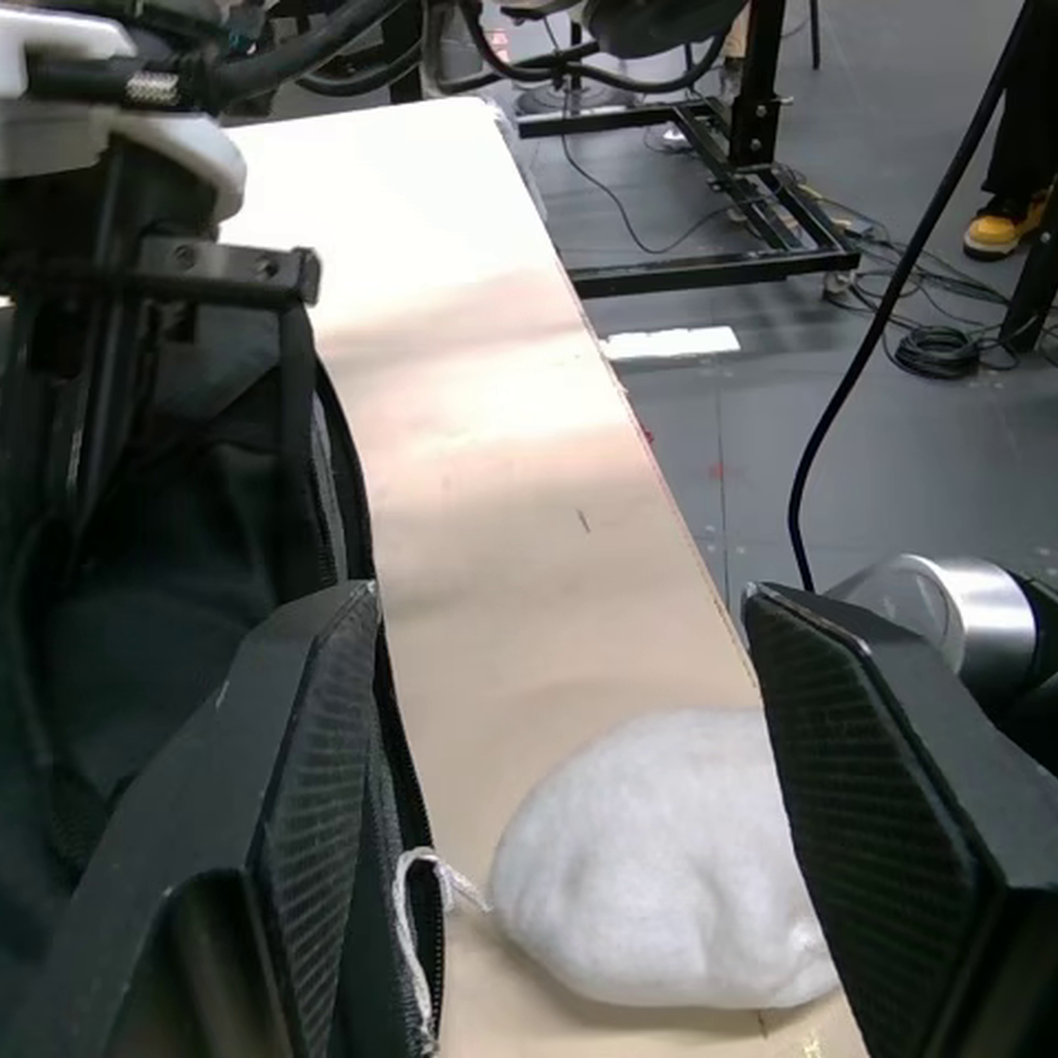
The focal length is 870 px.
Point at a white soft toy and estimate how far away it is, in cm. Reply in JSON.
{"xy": [644, 876], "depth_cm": 17.7}
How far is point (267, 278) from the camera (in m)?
0.195
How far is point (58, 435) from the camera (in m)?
0.203
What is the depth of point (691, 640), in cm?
23.7
